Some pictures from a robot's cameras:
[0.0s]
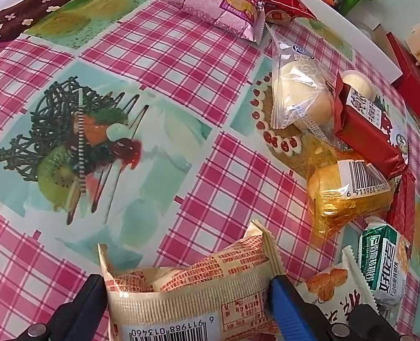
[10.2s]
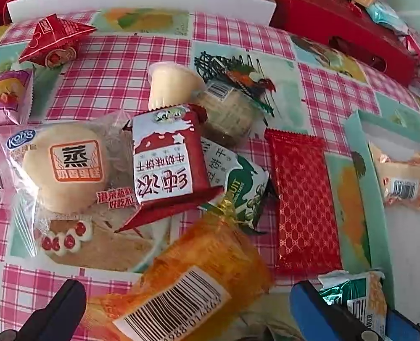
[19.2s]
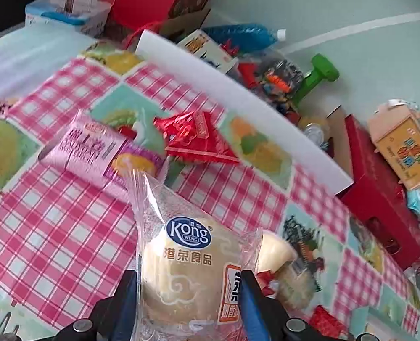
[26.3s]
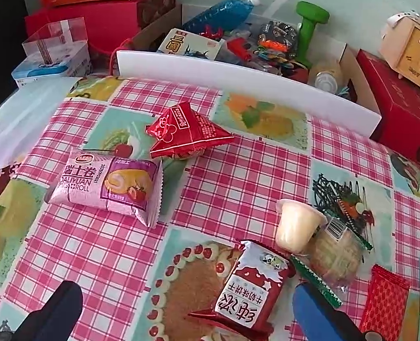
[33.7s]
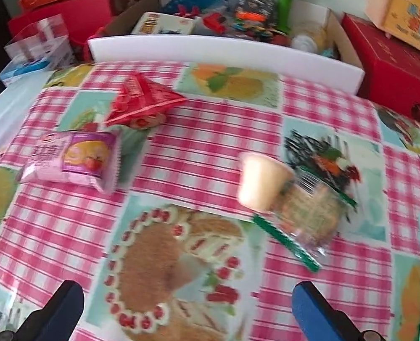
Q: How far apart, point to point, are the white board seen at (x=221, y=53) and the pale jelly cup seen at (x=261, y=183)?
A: approximately 22.3 centimetres
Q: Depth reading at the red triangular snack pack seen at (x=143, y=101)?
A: approximately 22.3 centimetres
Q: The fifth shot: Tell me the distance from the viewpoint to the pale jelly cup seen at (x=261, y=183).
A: approximately 19.7 centimetres
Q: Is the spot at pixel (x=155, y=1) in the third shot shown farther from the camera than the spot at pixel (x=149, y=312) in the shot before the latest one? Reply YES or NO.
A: YES
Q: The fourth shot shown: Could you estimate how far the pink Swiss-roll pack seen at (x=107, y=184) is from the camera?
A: approximately 20.6 centimetres
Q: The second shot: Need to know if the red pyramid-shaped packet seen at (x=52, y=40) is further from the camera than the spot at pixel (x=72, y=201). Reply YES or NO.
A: YES
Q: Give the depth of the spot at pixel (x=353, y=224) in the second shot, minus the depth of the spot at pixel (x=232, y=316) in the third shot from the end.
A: 10.4 centimetres
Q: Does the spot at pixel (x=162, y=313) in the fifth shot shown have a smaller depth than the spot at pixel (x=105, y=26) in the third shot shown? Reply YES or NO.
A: YES
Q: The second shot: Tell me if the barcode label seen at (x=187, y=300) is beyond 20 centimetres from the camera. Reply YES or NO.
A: NO
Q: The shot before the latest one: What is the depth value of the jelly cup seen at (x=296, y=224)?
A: approximately 20.6 centimetres
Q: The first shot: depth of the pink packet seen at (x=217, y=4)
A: approximately 21.6 centimetres
